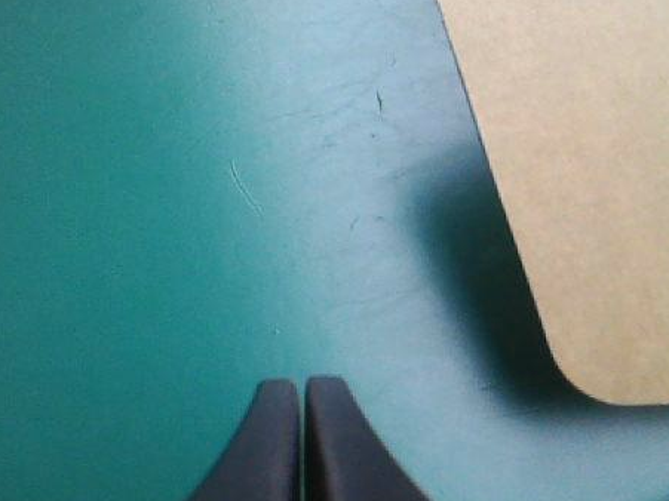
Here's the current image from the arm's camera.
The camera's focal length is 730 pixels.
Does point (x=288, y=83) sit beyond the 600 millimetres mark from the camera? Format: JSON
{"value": false}

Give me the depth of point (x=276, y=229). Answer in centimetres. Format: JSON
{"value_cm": 23.2}

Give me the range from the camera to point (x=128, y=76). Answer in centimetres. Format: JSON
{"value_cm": 24.9}

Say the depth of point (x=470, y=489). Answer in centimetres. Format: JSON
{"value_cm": 20.9}

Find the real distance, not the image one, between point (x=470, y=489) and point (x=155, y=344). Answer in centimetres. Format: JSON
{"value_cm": 10.1}

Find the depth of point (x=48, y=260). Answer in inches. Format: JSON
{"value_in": 9.1}

